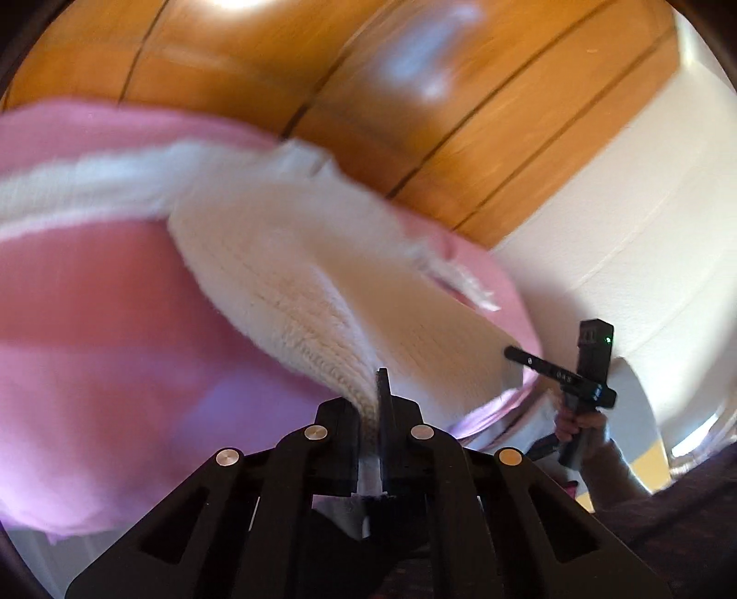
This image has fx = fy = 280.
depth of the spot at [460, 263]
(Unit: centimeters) Measured from the camera, the spot at [460, 263] is 75.2 centimeters away.
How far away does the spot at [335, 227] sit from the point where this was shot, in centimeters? The spot at [335, 227] lies at roughly 36.8 centimeters from the camera.
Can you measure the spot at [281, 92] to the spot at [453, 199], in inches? The distance separating the spot at [281, 92] and the spot at [453, 199] is roughly 25.6 inches.
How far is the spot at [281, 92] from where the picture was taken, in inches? Relative to the camera, the spot at [281, 92] sits at a depth of 16.2 inches.
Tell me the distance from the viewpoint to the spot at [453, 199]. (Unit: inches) The z-distance from the camera to the spot at [453, 199] is 34.4 inches.
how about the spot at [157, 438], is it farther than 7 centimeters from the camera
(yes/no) Yes
